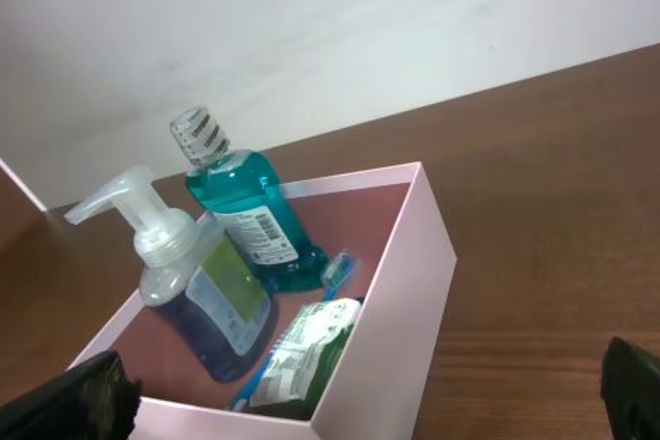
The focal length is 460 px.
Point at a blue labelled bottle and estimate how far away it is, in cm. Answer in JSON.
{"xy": [232, 179], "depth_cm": 33.4}
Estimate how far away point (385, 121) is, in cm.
63.8
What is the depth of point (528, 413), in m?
0.241
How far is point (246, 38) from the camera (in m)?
0.640
